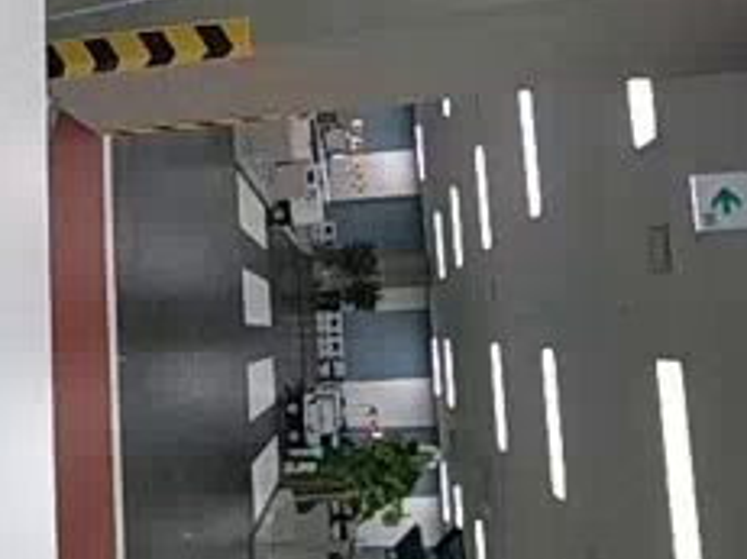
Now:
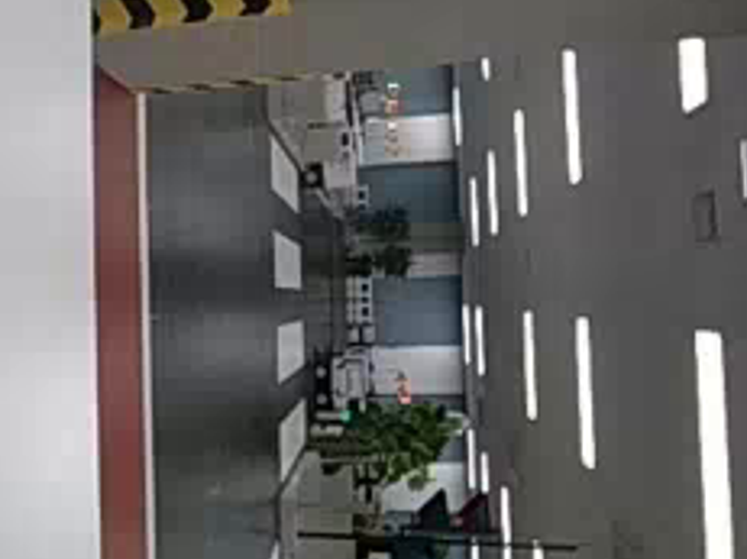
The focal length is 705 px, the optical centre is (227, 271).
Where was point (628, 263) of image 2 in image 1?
[590, 294]
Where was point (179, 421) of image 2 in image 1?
[149, 464]
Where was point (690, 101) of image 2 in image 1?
[640, 139]
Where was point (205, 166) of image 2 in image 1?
[172, 205]
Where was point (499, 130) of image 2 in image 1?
[461, 166]
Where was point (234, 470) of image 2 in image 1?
[208, 511]
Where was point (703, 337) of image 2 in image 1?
[664, 366]
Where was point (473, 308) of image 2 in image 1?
[442, 341]
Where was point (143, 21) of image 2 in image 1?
[107, 64]
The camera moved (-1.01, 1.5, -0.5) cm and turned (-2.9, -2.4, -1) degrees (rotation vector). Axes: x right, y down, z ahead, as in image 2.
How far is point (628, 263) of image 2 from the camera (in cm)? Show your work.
In image 1: (590, 294)
Lens distortion: small
Without the rotation = (590, 294) rotated by (2.9, 2.4, 1) degrees = (628, 265)
Parallax in y = 265 - 263 = 2 px, too small to triangulate
Estimated depth: about 490.4 cm
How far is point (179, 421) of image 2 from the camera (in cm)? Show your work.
In image 1: (149, 464)
Lens distortion: small
Without the rotation = (149, 464) rotated by (2.9, 2.4, 1) degrees = (177, 424)
Parallax in y = 424 - 421 = 3 px, too small to triangulate
Estimated depth: about 363.2 cm
